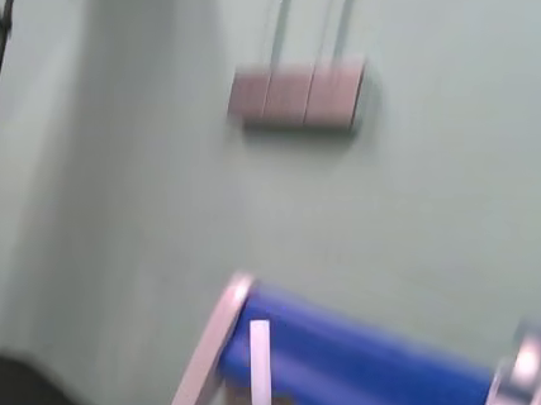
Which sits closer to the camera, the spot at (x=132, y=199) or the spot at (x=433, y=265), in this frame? the spot at (x=433, y=265)
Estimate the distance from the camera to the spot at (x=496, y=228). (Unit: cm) 65.4 centimetres
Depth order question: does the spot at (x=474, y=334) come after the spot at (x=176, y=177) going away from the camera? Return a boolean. false
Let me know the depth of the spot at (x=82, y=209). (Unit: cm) 124.9 centimetres
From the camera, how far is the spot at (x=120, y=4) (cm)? 125.6 centimetres
